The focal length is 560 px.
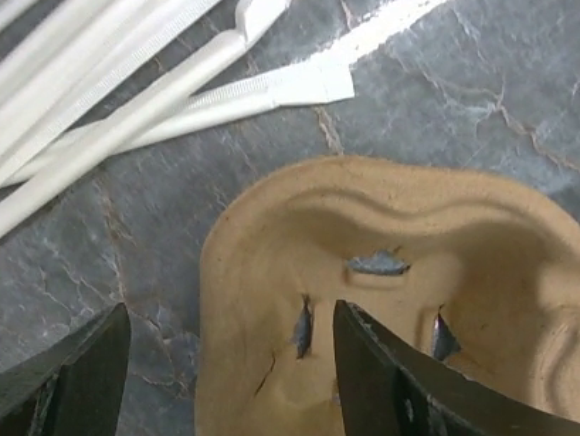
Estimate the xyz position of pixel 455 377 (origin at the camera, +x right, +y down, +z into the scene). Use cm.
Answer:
(2.8, 2.7, 9.7)

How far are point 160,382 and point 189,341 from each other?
18mm

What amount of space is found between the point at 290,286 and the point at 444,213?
0.055 meters

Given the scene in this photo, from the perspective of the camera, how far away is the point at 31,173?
18.0cm

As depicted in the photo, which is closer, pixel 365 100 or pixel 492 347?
pixel 492 347

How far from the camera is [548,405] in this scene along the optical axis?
146 millimetres

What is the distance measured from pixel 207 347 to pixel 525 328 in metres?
0.085

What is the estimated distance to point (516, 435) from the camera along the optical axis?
0.218ft

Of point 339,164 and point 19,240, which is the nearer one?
point 339,164

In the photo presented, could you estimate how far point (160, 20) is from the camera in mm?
177

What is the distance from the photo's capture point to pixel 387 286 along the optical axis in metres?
0.185

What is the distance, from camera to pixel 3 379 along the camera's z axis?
0.089 meters

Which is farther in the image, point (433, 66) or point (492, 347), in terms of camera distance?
point (433, 66)

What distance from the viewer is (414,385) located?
90mm

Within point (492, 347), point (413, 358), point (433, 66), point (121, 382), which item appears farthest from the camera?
point (433, 66)

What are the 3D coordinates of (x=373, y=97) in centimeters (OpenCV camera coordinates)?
(2.7, -3.9, 18.5)

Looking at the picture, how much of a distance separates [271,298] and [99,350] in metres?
0.060

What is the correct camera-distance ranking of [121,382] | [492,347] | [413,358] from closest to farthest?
1. [413,358]
2. [121,382]
3. [492,347]

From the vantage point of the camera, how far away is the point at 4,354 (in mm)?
187

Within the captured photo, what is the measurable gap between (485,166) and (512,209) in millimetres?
47

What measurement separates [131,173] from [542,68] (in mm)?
137

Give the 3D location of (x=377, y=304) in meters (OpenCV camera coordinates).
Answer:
(0.029, 0.029, 0.186)

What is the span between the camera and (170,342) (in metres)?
0.188
